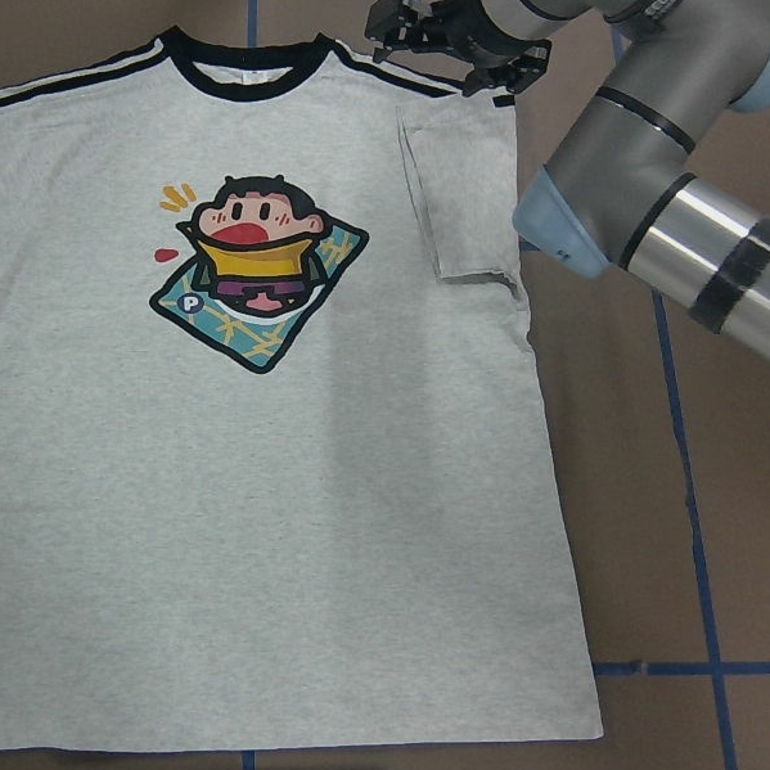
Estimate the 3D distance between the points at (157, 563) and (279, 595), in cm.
11.0
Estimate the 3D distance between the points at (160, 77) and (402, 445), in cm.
47.3
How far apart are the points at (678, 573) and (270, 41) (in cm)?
67.2
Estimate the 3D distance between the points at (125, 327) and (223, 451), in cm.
15.6
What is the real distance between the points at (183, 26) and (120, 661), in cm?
66.0
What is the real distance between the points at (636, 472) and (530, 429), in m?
0.10
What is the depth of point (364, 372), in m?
0.85
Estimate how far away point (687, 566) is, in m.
0.79
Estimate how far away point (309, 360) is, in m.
0.85
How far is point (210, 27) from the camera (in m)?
0.99
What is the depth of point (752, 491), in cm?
81.8
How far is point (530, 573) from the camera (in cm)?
78.6
